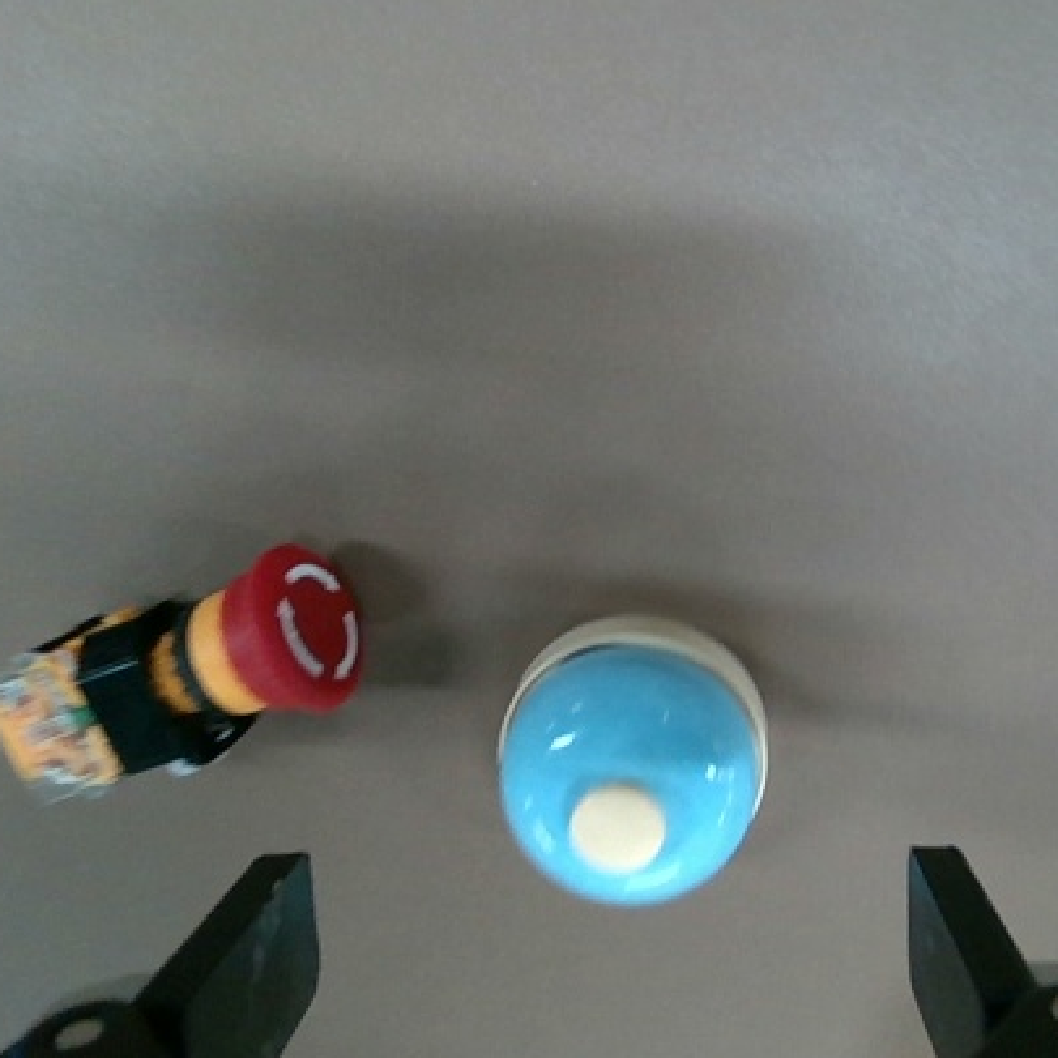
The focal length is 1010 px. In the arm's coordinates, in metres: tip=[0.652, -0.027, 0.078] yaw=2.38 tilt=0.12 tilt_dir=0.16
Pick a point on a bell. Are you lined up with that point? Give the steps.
Bell: pixel (633, 761)
Where the gripper would land: (640, 732)
Gap right in the image ≈ -0.002 m
Gap up in the image ≈ -0.006 m
Image right, in the arm's axes = (cos(yaw), sin(yaw)) = (cos(2.38), sin(2.38)) = (-0.724, 0.690)
Image up, in the arm's axes = (-sin(yaw), cos(yaw)) = (-0.690, -0.724)
Move = gap right × image right + gap up × image up = -0.002 × (-0.724, 0.690) + (-0.006) × (-0.690, -0.724) = (0.006, 0.003) m
New position = tip + move = (0.652, -0.027) + (0.006, 0.003) = (0.658, -0.024) m
Length of the move = √(0.006² + 0.003²) = 0.007 m
Lined up (within 0.02 m)? 0.007 < 0.02, so yes
